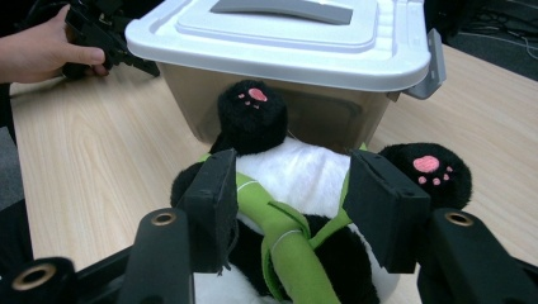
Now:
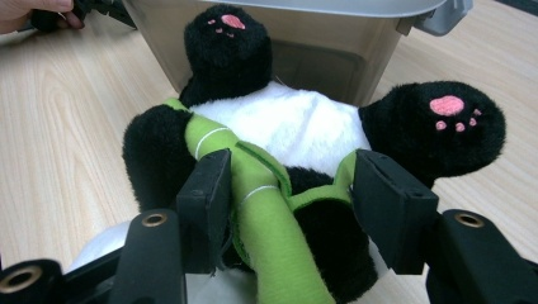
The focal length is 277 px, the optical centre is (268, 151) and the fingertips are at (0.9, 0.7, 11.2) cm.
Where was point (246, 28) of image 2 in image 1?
[268, 100]
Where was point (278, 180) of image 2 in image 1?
[300, 227]
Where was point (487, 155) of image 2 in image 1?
[459, 202]
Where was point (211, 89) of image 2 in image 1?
[239, 147]
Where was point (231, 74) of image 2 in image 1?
[257, 136]
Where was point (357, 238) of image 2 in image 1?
[362, 269]
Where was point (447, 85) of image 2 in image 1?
[426, 147]
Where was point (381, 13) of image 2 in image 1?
[372, 88]
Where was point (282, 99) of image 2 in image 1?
[297, 155]
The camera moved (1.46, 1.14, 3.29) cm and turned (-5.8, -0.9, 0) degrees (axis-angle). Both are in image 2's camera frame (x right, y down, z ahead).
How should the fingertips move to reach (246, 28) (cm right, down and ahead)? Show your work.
In image 1: (268, 100)
Lens distortion: small
With the camera's turn undone = (268, 100) rotated by (5.8, 0.9, 0) degrees = (272, 70)
Shift in y = 70 − 28 = 42 px
Pixels from centre = 70 − 151 = -81 px
Depth = (focal length × move down − pixels from centre × move ahead) ÷ shift = (277 × 1.14 − (-81) × 3.29) ÷ 42 = (315.78 − (-266.49)) ÷ 42 = 582.27 ÷ 42 = 13.9 cm
Right of the camera = (x − centre x) × depth ÷ focal length = (246 − 268) × 13.9 ÷ 277 = -1.1 cm
Down from the camera = (y − centre y) × depth ÷ focal length = (28 − 151) × 13.9 ÷ 277 = -6.2 cm
Offset = (right, down, depth) − fingertips = (-1.1, -6.2, 13.9) − (0.9, 0.7, 11.2) = (-2.0, -6.9, 2.7) cm
Would the fingertips close on that exact spot? no
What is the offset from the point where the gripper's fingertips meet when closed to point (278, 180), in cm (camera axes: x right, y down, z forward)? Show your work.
In image 1: (300, 227)
Lens distortion: small
With the camera's turn undone = (300, 227) rotated by (5.8, 0.9, 0) degrees = (304, 198)
Shift in x = 304 − 278 = 26 px
Pixels from centre = 304 − 268 = 36 px
Depth = (focal length × move right − pixels from centre × move ahead) ÷ shift = (277 × 1.46 − 36 × 3.29) ÷ 26 = (404.42 − 118.44) ÷ 26 = 285.98 ÷ 26 = 11.0 cm
Right of the camera = (x − centre x) × depth ÷ focal length = (278 − 268) × 11.0 ÷ 277 = 0.4 cm
Down from the camera = (y − centre y) × depth ÷ focal length = (180 − 151) × 11.0 ÷ 277 = 1.2 cm
Offset = (right, down, depth) − fingertips = (0.4, 1.2, 11.0) − (0.9, 0.7, 11.2) = (-0.5, 0.5, -0.2) cm
Would the fingertips close on that exact spot? yes
